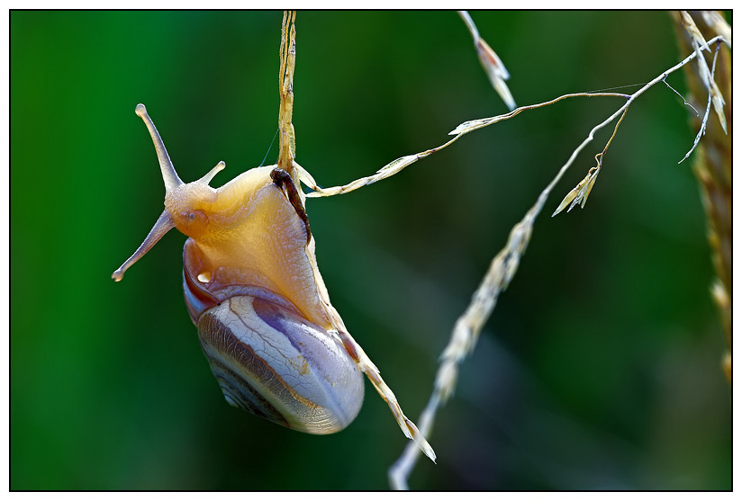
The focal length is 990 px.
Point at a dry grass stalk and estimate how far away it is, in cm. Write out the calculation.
Position in the image: (497, 281)
Opposite edges: (389, 476), (717, 37)
Apparent size = √((717 − 389)² + (476 − 37)²) = 548 px
Real size ≈ 5.4 cm
Distance = focal length × real size ÷ apparent size = 990 × 5.4 ÷ 548 = 9.8 cm
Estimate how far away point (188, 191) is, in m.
0.110
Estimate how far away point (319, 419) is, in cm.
10.1
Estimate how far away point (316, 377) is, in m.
0.100
